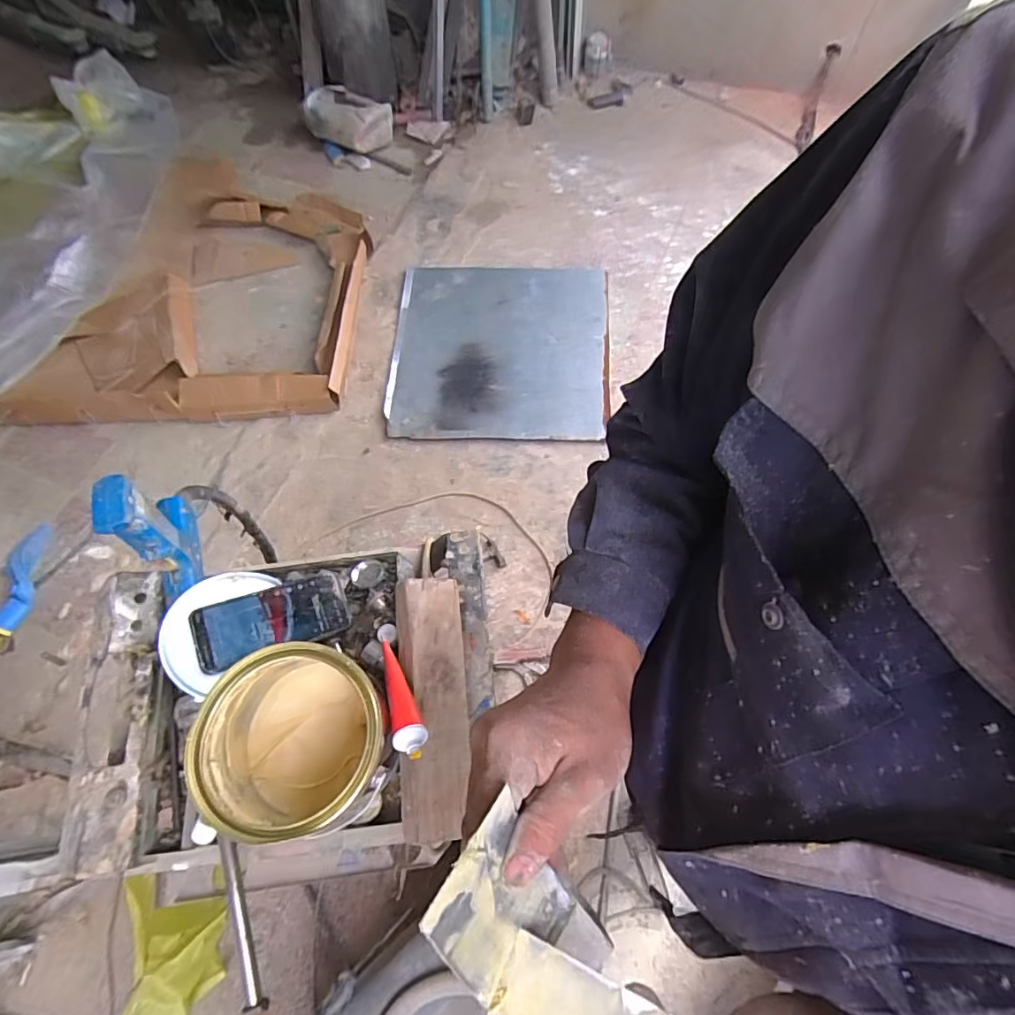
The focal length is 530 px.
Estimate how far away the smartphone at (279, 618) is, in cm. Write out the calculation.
Opposite edges: (194, 646), (345, 599)
Physical size across the line of sight ≈ 18.1 cm
Size in the image = sqrt((345 - 194)^2 + (646 - 599)^2) = 158 px
Depth = focal length * physical size / size in the image = 530 * 18.1 / 158 = 60.7 cm
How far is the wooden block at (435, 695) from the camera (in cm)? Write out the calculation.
Opposite edges: (432, 577), (437, 849)
Physical size across the line of sight ≈ 29.2 cm
Size in the image = sqrt((437 - 432)^2 + (849 - 577)^2) = 272 px
Depth = focal length * physical size / size in the image = 530 * 29.2 / 272 = 56.9 cm
